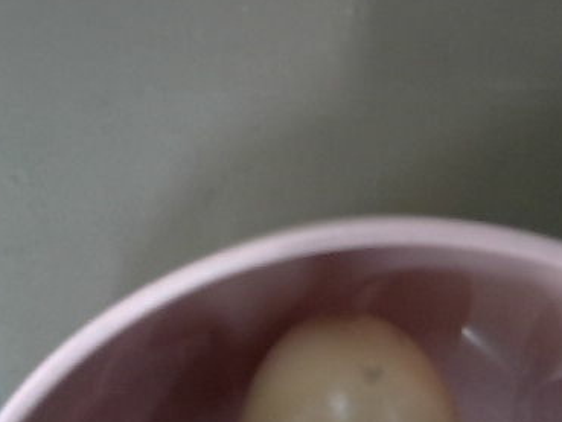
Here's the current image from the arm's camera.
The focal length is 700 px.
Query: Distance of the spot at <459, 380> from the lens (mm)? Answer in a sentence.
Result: The z-distance from the camera to the spot at <459, 380> is 144 mm.
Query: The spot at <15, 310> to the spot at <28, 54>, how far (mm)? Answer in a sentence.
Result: From the spot at <15, 310> to the spot at <28, 54> it is 53 mm.
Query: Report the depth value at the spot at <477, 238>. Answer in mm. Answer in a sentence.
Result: By my estimate, the spot at <477, 238> is 97 mm from the camera.
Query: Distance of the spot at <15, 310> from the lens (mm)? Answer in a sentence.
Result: The camera is separated from the spot at <15, 310> by 151 mm.
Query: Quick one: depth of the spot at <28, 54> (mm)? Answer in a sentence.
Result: Measured from the camera, the spot at <28, 54> is 140 mm away.
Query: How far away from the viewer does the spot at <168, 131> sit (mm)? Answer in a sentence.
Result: In this image, the depth of the spot at <168, 131> is roughly 141 mm.
